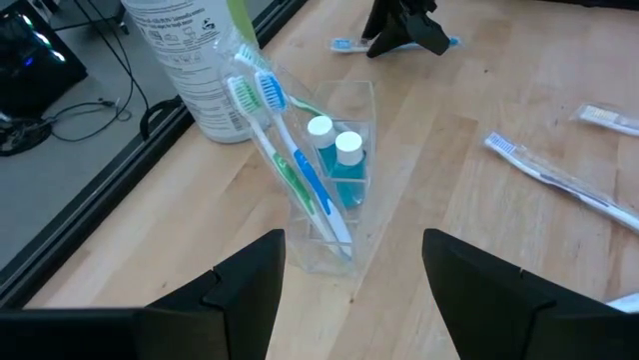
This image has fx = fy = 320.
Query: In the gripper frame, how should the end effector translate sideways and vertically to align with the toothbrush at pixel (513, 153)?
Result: right: 196 millimeters; down: 33 millimeters
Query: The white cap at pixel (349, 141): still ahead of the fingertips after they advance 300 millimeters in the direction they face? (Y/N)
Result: N
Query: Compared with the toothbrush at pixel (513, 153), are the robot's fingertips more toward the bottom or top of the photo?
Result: bottom
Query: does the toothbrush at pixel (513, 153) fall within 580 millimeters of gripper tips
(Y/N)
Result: Y
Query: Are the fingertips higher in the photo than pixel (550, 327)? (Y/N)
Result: Y
